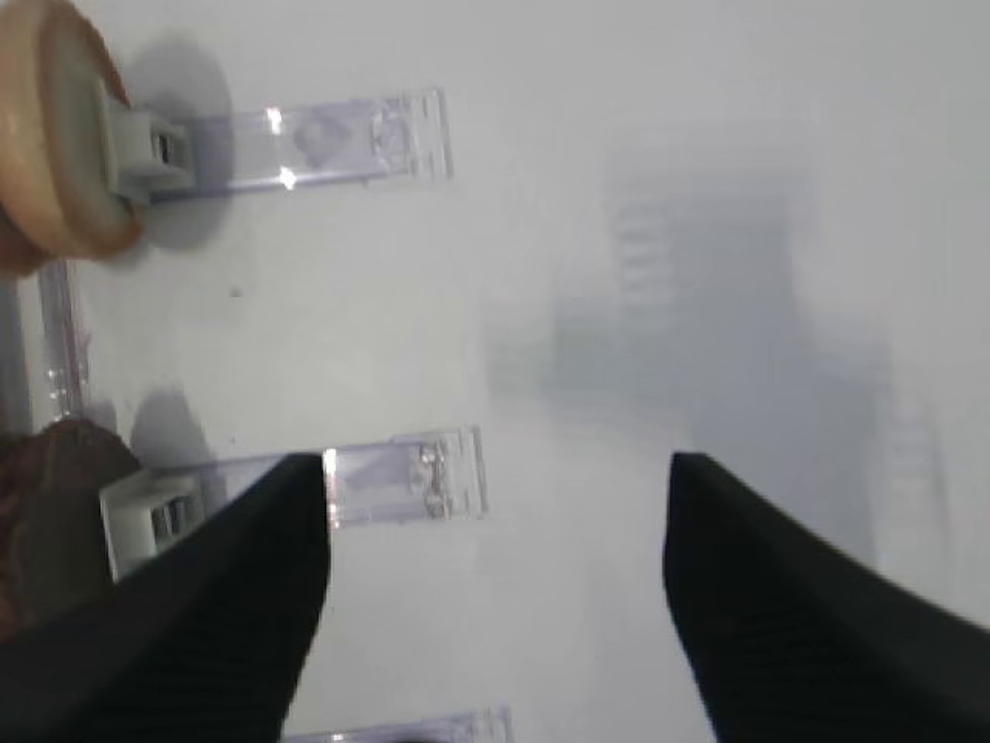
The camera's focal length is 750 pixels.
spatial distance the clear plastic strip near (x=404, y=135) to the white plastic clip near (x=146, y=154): 99 millimetres
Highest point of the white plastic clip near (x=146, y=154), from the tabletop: 41 millimetres
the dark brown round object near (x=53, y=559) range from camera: 255 millimetres
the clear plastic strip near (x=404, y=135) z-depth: 317 millimetres
